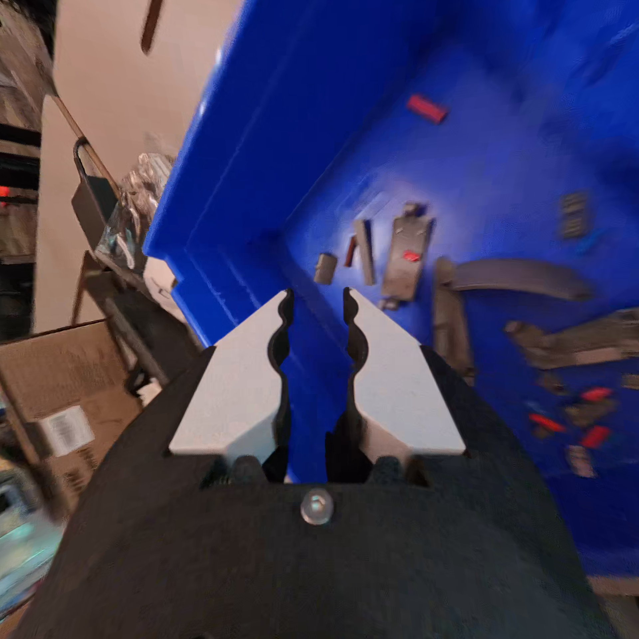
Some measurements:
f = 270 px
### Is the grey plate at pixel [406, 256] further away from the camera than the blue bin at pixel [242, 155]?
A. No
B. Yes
B

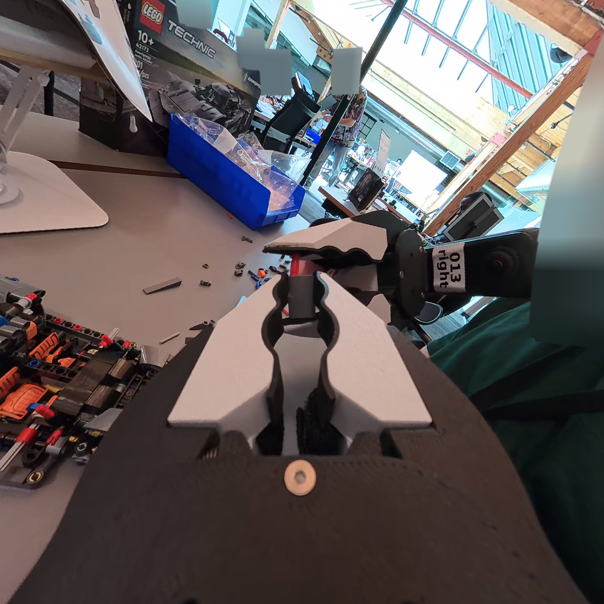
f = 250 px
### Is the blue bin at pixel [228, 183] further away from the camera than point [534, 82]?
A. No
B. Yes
A

